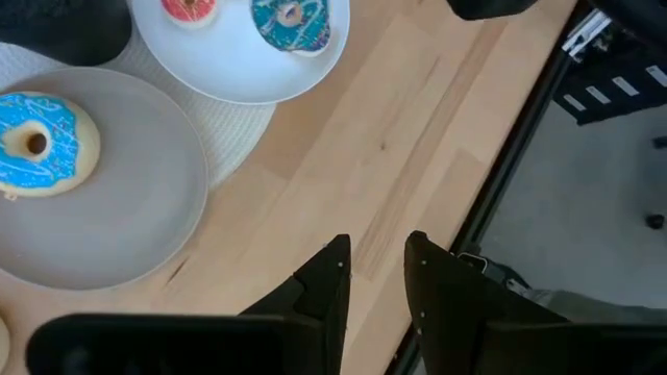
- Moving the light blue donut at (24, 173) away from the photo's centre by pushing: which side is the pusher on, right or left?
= right
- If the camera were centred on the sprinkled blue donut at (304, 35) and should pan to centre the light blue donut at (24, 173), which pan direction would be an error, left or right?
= right
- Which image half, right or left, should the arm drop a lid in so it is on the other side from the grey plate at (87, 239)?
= right
